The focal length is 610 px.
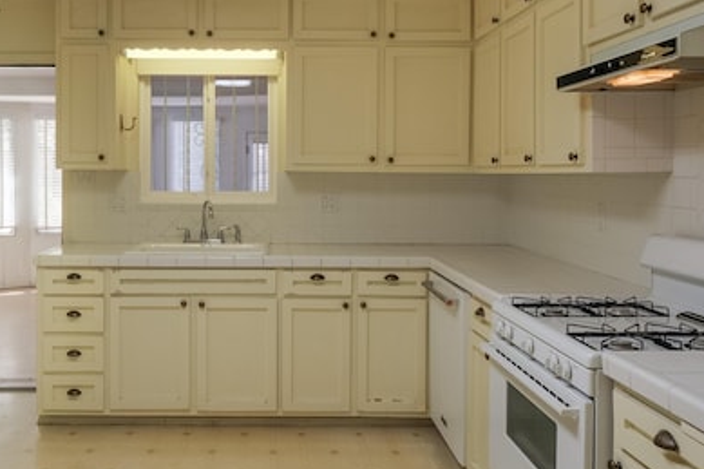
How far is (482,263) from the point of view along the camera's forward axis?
3141 millimetres

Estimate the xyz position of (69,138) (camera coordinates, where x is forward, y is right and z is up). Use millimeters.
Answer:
(3316, -1641, 554)

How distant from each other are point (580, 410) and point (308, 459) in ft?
5.54

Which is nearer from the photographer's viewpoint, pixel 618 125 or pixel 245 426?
pixel 618 125

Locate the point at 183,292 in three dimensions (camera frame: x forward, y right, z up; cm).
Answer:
(321, -91, -31)

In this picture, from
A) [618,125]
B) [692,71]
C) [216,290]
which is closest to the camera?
[692,71]

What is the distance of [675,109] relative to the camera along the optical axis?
2420mm

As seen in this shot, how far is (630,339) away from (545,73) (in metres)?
1.26

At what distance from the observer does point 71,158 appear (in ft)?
10.9

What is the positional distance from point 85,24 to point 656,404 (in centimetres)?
323

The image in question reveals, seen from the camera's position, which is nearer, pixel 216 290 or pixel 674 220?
pixel 674 220

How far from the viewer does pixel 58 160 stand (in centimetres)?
330

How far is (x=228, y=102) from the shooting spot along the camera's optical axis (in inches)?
152

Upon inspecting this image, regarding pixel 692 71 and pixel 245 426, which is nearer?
pixel 692 71

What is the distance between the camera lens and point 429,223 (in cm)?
397

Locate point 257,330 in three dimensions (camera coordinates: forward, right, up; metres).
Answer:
(3.30, -0.52, -0.51)

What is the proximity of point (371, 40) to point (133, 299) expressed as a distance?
6.54 feet

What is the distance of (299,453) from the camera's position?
3.12m

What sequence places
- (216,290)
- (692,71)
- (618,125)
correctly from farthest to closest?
1. (216,290)
2. (618,125)
3. (692,71)

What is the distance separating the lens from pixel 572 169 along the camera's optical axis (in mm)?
2475

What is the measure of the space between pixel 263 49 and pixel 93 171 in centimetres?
132

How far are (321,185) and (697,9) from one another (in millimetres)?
2423

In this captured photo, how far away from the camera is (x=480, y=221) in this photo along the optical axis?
4.00m
